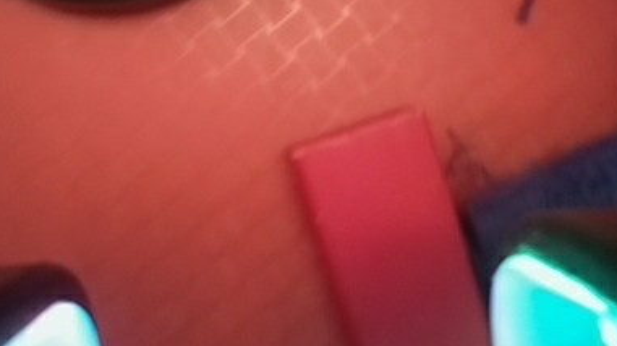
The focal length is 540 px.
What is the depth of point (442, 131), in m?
0.126
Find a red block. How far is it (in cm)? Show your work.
Location: (399, 312)
Endpoints: (351, 335), (479, 294)
Size in pixels = sqrt((479 - 351)**2 + (335 - 294)**2) = 134 px
Physical size ~ 2.8 cm
Distance = focal length * physical size / size in pixels = 540 * 2.8 / 134 = 11.3 cm
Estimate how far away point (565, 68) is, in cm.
12.9
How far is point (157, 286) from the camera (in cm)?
11.9
